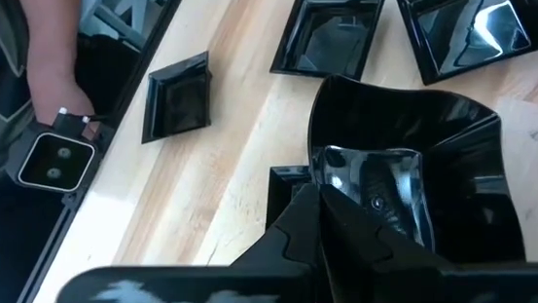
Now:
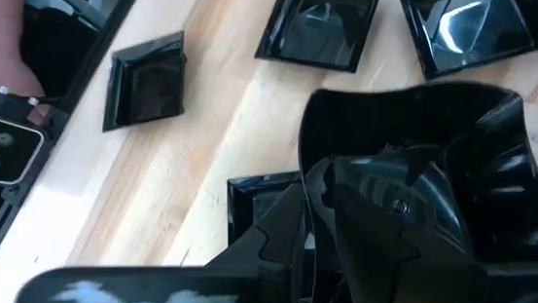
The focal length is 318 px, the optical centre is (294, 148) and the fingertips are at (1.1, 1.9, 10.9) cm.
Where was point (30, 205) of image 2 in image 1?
[84, 209]
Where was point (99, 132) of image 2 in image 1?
[139, 144]
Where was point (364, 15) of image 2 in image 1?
[368, 27]
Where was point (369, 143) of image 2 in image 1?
[365, 140]
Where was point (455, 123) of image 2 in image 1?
[439, 131]
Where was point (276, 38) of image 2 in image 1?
[290, 53]
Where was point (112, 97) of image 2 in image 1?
[149, 113]
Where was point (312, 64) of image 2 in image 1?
[322, 75]
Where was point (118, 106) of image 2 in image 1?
[154, 121]
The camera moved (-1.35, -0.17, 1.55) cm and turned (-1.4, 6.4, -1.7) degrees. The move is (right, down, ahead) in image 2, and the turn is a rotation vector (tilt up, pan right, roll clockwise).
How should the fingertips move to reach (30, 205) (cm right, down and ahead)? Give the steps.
In image 1: (84, 209)
Lens distortion: small
Without the rotation = (84, 209) rotated by (1.4, -6.4, 1.7) degrees = (28, 199)
Shift in y = 199 - 205 = -6 px, too small to triangulate
Depth ≈ 23.8 cm
Right of the camera ≈ -20.0 cm
Down from the camera ≈ 4.3 cm
Offset = (right, down, depth) - fingertips = (-20.0, 4.3, 23.8) - (1.1, 1.9, 10.9) = (-21.1, 2.4, 12.9) cm
Would the fingertips close on that exact spot? no
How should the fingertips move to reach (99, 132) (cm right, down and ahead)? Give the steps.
In image 1: (139, 144)
Lens distortion: small
Without the rotation = (139, 144) rotated by (1.4, -6.4, 1.7) degrees = (92, 130)
Shift in x = 92 - 99 = -7 px, too small to triangulate
Depth ≈ 23.4 cm
Right of the camera ≈ -14.5 cm
Down from the camera ≈ -1.1 cm
Offset = (right, down, depth) - fingertips = (-14.5, -1.1, 23.4) - (1.1, 1.9, 10.9) = (-15.6, -3.0, 12.5) cm
Would the fingertips close on that exact spot? no
